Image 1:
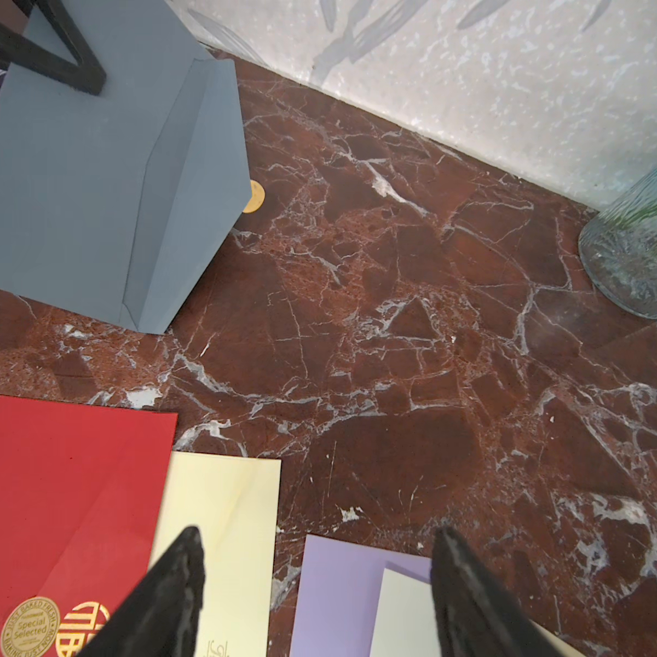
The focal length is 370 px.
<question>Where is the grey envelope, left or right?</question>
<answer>left</answer>
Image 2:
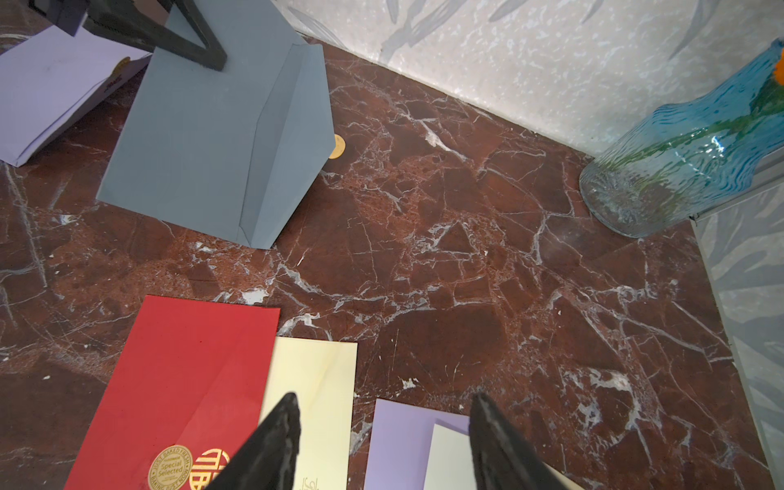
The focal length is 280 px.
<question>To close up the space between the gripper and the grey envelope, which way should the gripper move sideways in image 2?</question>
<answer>left</answer>
